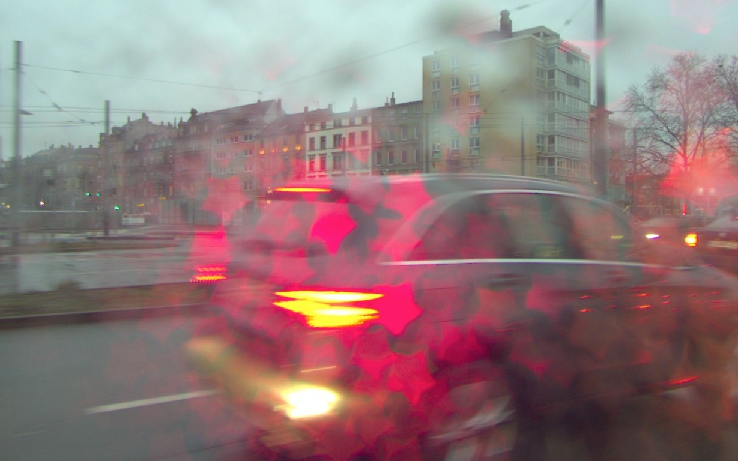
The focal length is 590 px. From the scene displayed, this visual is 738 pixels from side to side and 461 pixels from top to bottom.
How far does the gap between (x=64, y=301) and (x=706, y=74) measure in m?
18.7

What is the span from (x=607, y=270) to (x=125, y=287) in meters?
6.81

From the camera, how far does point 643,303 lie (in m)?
3.90

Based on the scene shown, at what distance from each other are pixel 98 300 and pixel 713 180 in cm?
1822

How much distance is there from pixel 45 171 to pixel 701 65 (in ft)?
93.7

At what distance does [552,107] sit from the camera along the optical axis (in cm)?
7841

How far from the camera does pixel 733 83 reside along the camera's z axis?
18.6 metres

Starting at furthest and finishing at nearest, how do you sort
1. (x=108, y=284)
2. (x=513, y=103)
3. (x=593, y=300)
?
(x=513, y=103)
(x=108, y=284)
(x=593, y=300)

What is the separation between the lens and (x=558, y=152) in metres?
80.1

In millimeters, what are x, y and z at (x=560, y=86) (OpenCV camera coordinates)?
(24691, -18218, 80379)

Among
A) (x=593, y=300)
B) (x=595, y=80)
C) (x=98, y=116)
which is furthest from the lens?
(x=98, y=116)

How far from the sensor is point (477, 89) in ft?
262

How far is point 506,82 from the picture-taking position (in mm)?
76974

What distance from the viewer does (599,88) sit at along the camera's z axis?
1566cm

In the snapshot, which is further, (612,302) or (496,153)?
(496,153)

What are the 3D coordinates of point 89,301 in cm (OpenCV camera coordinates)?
(-372, 91, 752)

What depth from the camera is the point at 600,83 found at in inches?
619

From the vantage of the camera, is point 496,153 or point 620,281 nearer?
point 620,281

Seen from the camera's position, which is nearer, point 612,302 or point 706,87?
point 612,302

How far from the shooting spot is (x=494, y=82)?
78077 mm

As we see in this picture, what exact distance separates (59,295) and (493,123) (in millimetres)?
74445

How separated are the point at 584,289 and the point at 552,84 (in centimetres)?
7974

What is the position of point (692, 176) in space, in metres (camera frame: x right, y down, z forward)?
(9.70, -1.63, 19.31)
